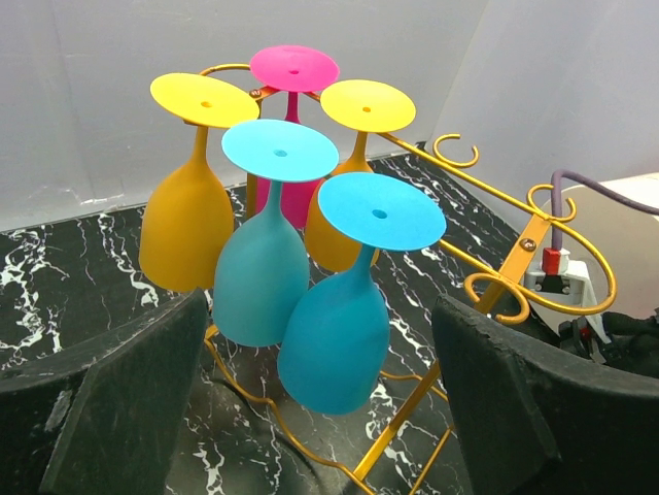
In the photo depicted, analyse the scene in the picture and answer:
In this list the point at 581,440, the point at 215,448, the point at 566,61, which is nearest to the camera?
the point at 581,440

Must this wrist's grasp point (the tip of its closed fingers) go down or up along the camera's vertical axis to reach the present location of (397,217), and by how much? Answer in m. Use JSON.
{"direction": "up", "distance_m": 0.038}

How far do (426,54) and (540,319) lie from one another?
1.891 ft

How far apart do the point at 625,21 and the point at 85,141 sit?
2.843ft

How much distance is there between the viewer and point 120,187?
677mm

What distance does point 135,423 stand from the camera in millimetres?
95

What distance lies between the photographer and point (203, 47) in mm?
608

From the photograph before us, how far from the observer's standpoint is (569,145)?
0.754m

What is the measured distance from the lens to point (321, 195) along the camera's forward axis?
0.752 ft

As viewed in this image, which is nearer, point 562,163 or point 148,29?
point 148,29

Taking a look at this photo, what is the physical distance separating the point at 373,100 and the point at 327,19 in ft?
1.492

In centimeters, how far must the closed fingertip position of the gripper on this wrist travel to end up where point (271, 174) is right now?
10.9

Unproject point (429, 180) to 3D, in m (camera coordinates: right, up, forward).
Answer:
(0.244, 0.157, 0.913)

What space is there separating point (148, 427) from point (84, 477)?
1.02 inches

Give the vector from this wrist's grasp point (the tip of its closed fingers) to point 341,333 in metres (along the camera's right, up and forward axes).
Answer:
(0.015, -0.036, 0.118)

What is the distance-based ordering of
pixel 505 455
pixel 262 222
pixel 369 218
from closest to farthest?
pixel 505 455, pixel 369 218, pixel 262 222

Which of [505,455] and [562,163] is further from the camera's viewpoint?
[562,163]

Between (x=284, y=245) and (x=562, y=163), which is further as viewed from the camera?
(x=562, y=163)

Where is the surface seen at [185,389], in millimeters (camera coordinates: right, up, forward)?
(-44, -45, 129)

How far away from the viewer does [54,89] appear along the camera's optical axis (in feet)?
1.765

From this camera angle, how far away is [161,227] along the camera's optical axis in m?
0.324

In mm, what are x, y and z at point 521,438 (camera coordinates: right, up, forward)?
(41, -39, 82)

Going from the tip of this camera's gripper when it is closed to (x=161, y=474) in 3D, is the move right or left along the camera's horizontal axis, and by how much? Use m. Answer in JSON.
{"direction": "left", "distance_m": 0.043}

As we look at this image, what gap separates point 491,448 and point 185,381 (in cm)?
9.1

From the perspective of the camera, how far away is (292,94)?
1.176 feet

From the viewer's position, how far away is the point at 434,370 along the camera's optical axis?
1.146 ft

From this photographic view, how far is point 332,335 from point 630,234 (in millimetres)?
457
